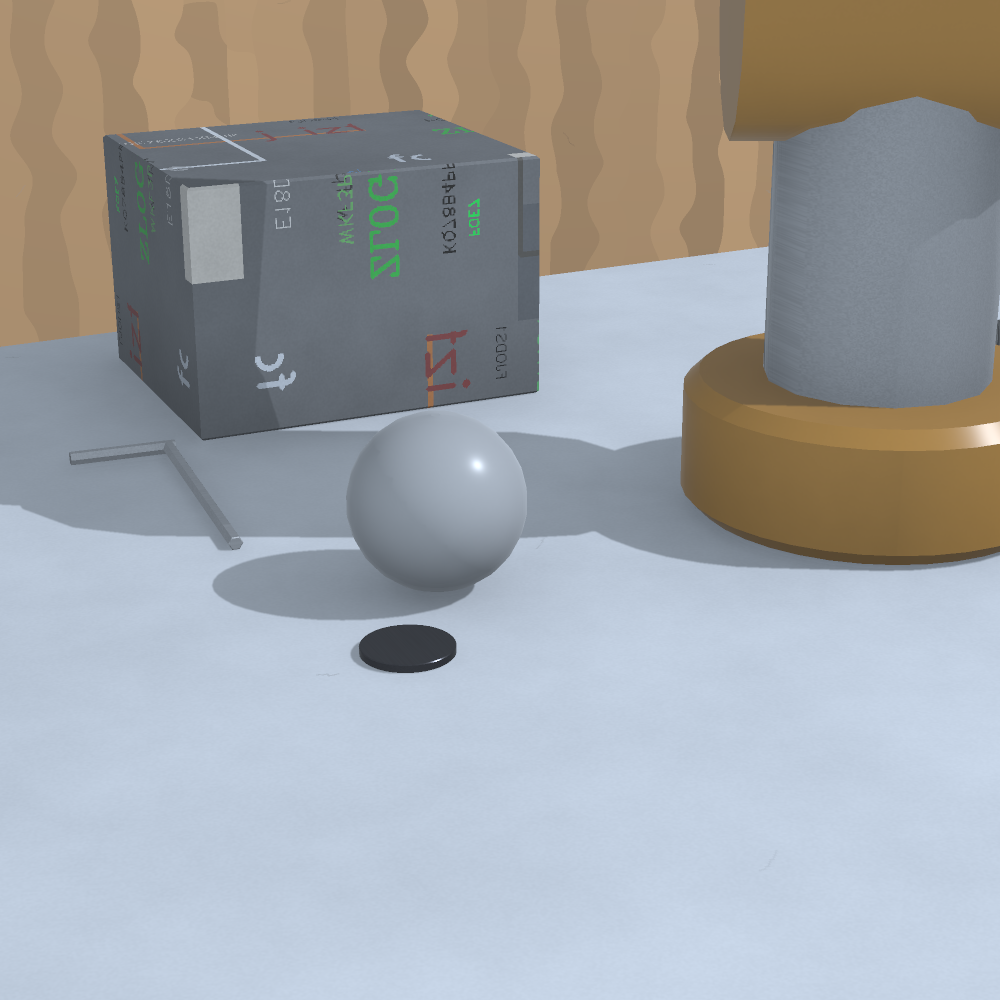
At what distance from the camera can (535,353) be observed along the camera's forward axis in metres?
0.615

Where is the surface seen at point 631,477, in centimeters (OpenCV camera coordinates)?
(3.6, -0.6, 54.8)

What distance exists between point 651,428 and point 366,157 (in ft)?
0.384

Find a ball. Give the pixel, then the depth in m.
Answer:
(436, 501), 0.449 m

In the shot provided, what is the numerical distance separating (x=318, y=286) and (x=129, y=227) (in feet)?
0.251

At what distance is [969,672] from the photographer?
0.431m

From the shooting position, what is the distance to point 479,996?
320 millimetres

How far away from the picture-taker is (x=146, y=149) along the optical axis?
1.987 ft

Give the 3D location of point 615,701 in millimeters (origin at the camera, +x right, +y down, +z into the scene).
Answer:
(24, 42, 419)

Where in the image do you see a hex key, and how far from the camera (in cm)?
(178,464), 55.0 cm

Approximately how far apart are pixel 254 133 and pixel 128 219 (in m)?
0.050

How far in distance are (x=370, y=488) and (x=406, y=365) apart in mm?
148

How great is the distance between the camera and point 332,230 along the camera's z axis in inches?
22.57

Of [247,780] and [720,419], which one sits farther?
[720,419]

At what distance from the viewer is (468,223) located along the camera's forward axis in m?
0.591

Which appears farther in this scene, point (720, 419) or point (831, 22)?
point (720, 419)

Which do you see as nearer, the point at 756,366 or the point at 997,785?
the point at 997,785

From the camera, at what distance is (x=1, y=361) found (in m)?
0.654

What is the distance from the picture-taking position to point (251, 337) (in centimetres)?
57.3
